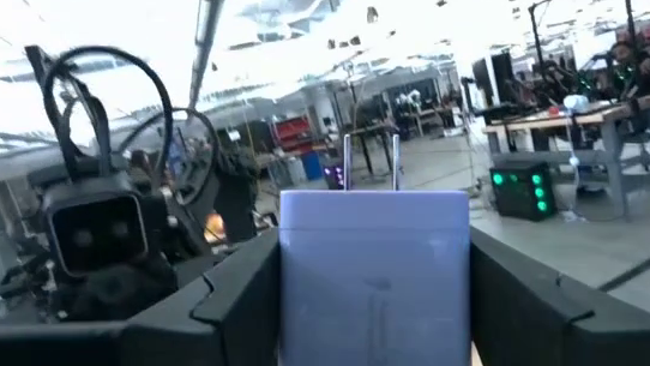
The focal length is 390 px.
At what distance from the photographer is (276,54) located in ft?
18.379

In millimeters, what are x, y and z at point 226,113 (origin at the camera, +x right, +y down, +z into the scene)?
(-1434, -1012, 5689)

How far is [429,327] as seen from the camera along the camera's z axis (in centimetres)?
8.8

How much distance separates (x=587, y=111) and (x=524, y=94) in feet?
3.377

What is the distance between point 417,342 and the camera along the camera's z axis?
88mm

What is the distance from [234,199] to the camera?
586 millimetres

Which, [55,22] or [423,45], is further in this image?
[423,45]

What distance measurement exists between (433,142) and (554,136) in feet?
8.934

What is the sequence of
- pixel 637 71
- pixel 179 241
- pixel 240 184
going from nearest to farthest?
pixel 179 241
pixel 240 184
pixel 637 71

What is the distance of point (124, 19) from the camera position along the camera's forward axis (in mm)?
4551

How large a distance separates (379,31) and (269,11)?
155.0cm

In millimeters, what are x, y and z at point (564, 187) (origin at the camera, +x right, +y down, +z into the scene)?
(2211, 45, 3509)

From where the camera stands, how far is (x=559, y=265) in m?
2.502

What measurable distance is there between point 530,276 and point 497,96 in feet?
16.024

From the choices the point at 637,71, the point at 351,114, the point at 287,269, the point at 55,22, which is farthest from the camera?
the point at 351,114

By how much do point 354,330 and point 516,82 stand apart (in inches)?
191.08

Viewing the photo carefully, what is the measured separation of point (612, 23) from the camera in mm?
3805

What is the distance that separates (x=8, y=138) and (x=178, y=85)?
1.995 meters

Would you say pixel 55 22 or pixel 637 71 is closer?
pixel 637 71

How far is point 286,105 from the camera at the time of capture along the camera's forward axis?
583.8cm

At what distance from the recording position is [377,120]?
5.913 metres

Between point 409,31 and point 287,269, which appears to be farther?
point 409,31

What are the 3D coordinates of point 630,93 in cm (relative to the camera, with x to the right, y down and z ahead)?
(253.4, -74.6, 311.3)
